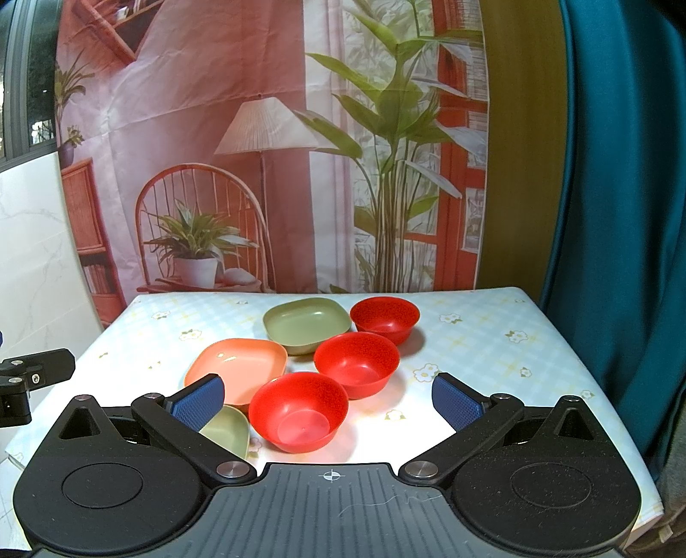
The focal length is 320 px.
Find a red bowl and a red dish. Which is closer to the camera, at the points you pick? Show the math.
Red bowl: pixel (296, 411), depth ~ 40.1 cm
Red dish: pixel (389, 316), depth ~ 56.8 cm
Comparison: 40.1 < 56.8
Closer to the camera: red bowl
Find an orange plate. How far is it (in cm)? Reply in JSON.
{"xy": [246, 363], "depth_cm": 49.6}
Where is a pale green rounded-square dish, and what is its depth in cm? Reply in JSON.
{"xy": [301, 324], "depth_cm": 59.2}
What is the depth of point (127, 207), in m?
0.754
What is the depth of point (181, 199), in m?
0.727
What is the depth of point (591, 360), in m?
0.409
